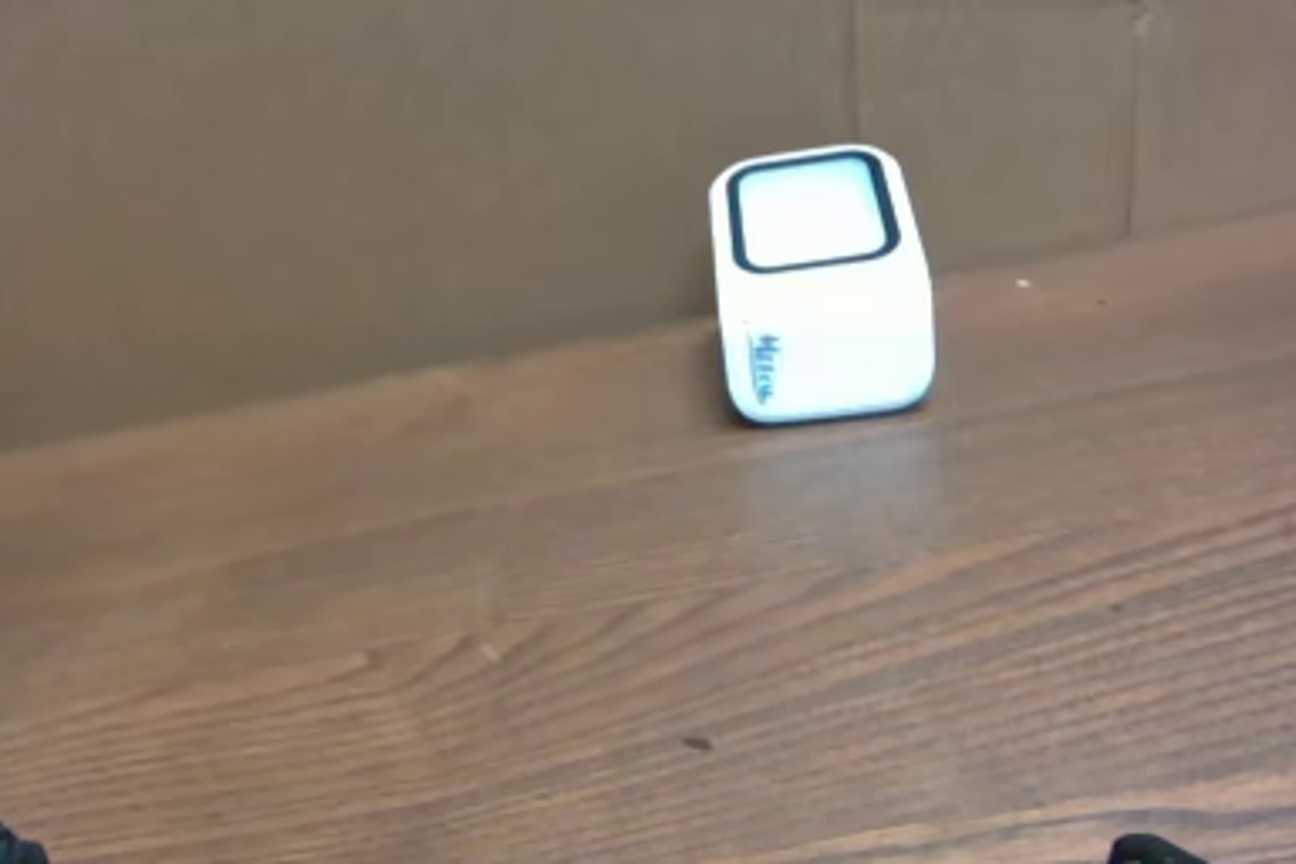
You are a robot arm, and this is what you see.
**Question:** Does the white box measure less than 17 cm from side to side? Yes or no?
**Answer:** yes

